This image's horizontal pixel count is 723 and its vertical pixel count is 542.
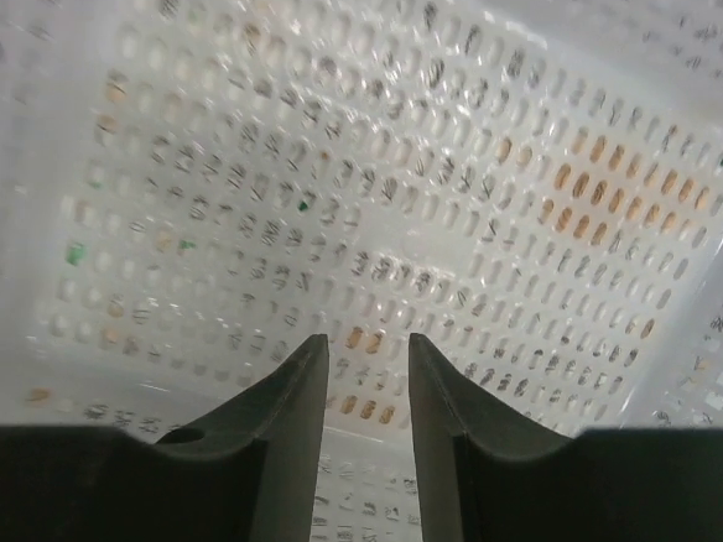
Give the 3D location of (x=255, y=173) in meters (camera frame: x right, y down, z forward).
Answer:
(-0.041, -0.038, 0.190)

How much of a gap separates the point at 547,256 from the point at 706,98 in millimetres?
94

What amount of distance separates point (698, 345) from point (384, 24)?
216 millimetres

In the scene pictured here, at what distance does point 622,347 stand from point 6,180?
0.898ft

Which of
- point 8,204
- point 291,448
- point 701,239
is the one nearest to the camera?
point 291,448

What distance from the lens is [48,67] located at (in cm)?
17.2

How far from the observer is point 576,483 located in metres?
0.036

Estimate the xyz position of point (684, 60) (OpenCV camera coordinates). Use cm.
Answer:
(13.3, -8.7, 19.9)

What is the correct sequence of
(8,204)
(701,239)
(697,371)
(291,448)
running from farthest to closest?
1. (697,371)
2. (701,239)
3. (8,204)
4. (291,448)

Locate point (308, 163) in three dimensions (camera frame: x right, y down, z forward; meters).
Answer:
(-0.021, -0.042, 0.192)

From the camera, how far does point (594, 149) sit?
20.5 centimetres

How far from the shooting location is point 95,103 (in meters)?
0.177

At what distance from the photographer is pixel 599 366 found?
0.775ft

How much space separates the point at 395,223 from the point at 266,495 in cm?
14.7

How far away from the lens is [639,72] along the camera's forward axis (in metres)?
0.198

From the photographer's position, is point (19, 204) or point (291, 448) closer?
point (291, 448)

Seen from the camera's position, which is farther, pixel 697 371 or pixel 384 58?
pixel 697 371

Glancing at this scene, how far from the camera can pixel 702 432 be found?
33 millimetres

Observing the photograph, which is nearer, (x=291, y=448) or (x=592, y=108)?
(x=291, y=448)

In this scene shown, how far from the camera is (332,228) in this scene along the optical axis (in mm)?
200

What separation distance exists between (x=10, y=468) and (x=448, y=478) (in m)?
0.059

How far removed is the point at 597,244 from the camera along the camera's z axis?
0.217 m

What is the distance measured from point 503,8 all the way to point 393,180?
76mm
